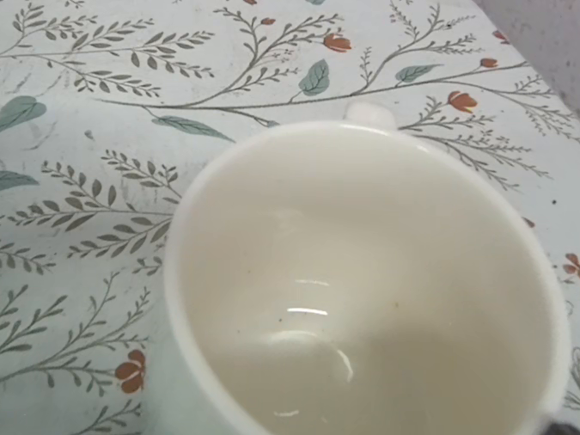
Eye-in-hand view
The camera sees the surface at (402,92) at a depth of 11.7 in.
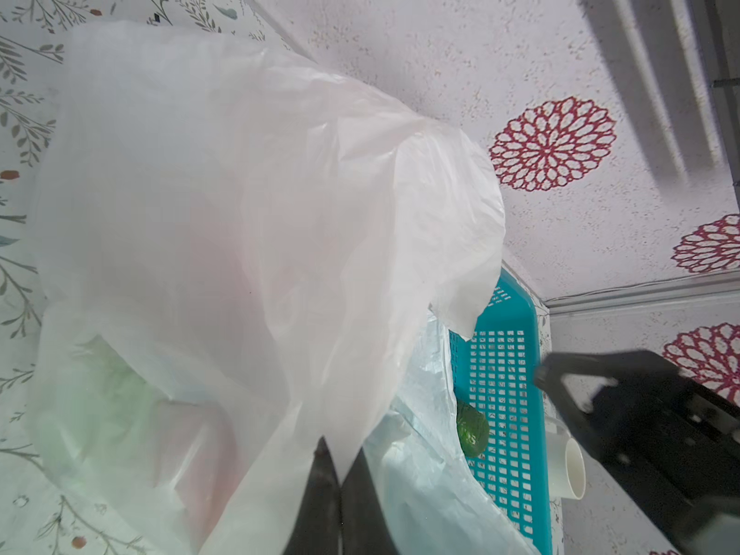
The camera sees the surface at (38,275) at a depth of 7.6 in.
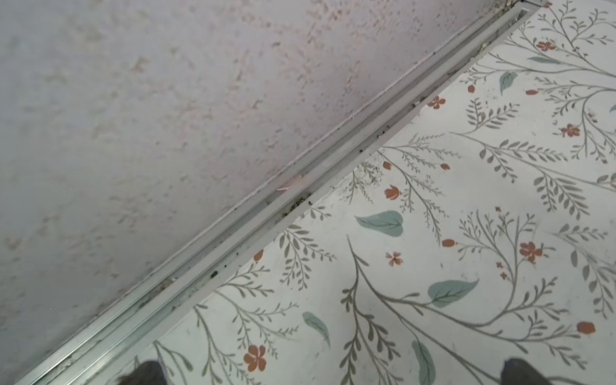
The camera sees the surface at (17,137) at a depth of 7.8 in.
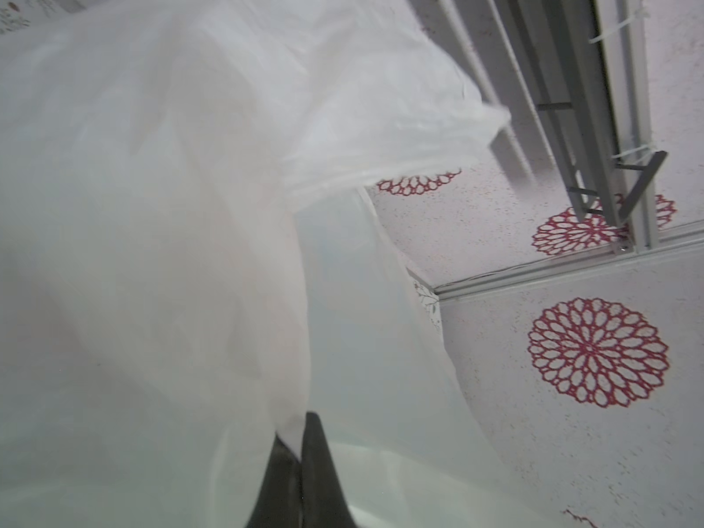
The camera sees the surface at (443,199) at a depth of 23.7 in.
